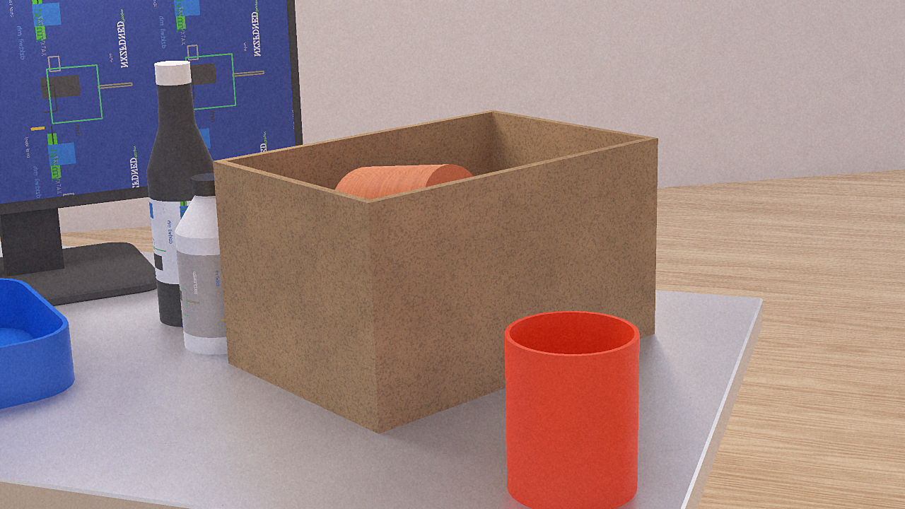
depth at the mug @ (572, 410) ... 0.81 meters.
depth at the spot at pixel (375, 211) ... 0.92 meters.
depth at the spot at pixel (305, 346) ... 1.01 meters.
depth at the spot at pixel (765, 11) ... 4.20 meters.
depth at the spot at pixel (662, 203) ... 4.09 meters.
